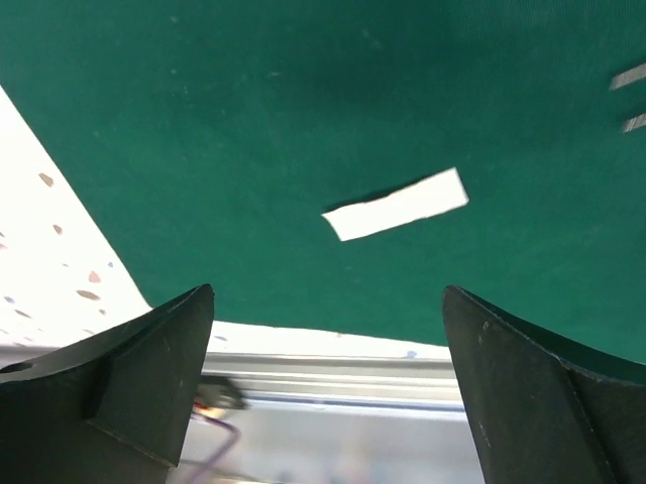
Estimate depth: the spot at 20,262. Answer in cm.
30.8 cm
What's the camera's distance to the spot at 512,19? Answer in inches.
5.2 in
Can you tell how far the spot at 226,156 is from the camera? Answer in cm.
19.5 cm
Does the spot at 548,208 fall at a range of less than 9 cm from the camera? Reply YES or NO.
NO
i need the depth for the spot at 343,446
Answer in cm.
54.0 cm
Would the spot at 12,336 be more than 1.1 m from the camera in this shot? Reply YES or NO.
NO
